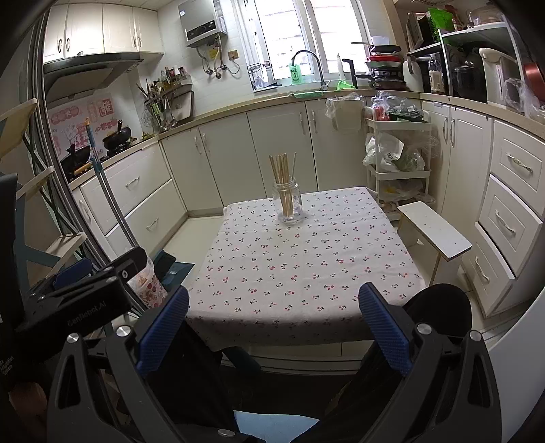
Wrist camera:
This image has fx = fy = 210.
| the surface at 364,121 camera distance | 991 mm |
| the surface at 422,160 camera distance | 852 mm |
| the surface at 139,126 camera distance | 1677 mm |
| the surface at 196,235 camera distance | 1530 mm |
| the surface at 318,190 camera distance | 1412 mm |
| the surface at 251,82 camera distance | 1492 mm |
